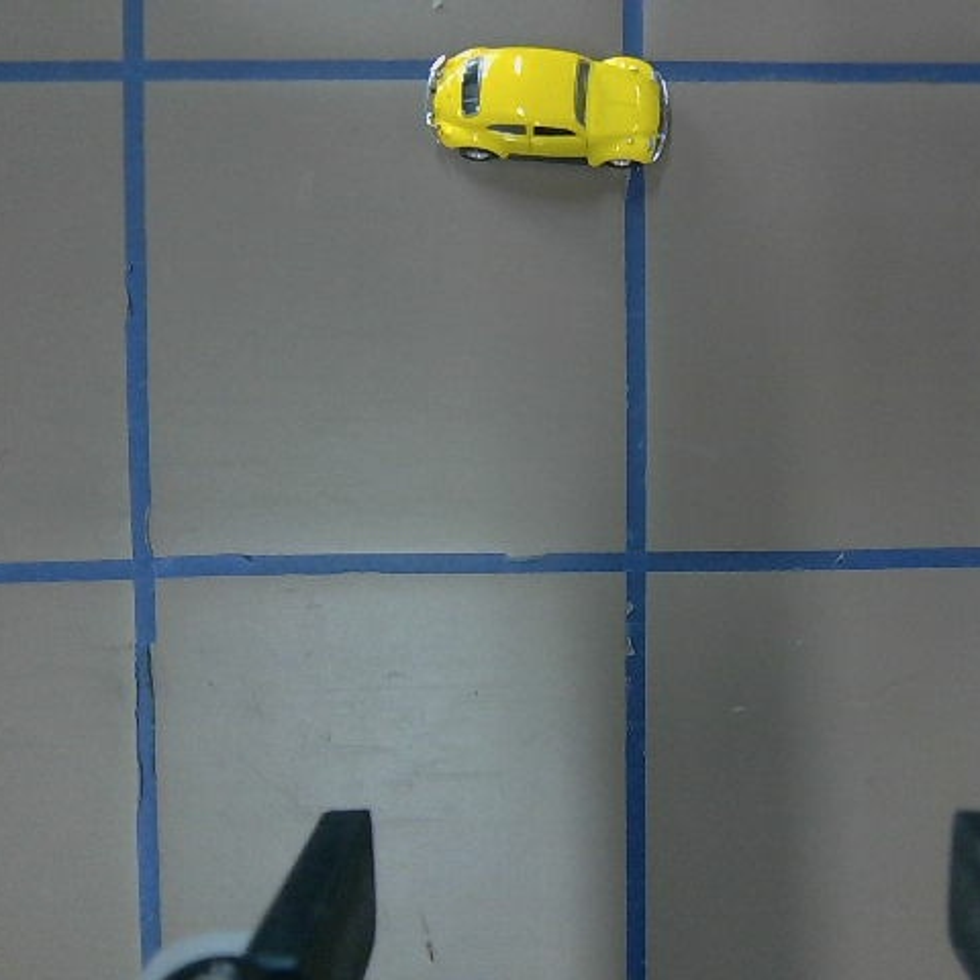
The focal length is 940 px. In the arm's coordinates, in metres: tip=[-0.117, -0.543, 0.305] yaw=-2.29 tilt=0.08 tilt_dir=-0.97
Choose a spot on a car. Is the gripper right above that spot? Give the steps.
Car: pixel (527, 103)
Where the gripper would land: (595, 591)
Offset right in the picture ≈ -0.029 m
Offset up in the picture ≈ 0.224 m
Picture right, in the arm's axes = (cos(yaw), sin(yaw)) = (cos(-2.29), sin(-2.29)) = (-0.659, -0.752)
Picture up, in the arm's axes = (-sin(yaw), cos(yaw)) = (0.752, -0.659)
Move = offset right * picture right + offset up * picture up = -0.029 * (-0.659, -0.752) + 0.224 * (0.752, -0.659) = (0.188, -0.126) m
Target = tip + move = (-0.117, -0.543) + (0.188, -0.126) = (0.071, -0.669) m
Distance to move = sqrt(0.188^2 + (-0.126)^2) = 0.226 m
Lined up (within 0.02 m)? 0.226 >= 0.02, so no
